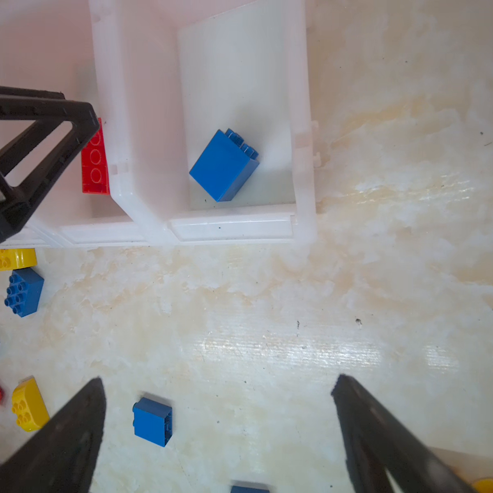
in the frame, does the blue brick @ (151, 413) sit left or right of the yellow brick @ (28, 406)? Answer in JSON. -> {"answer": "right"}
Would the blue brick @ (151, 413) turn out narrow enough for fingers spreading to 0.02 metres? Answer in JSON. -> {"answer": false}
